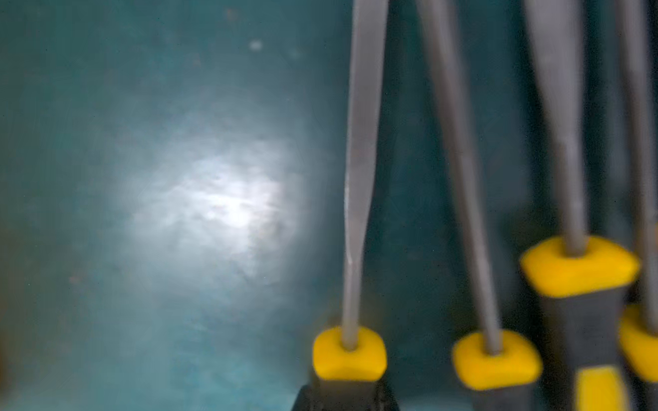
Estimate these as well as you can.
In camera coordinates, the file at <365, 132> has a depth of 6.7 cm.
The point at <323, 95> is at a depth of 6.6 cm.
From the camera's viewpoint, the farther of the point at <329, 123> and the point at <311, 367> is the point at <311, 367>.
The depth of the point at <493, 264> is 7.5 cm.
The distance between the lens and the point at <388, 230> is 7.5 cm.
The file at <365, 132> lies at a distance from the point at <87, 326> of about 9.4 cm.
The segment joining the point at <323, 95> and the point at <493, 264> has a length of 5.1 cm.
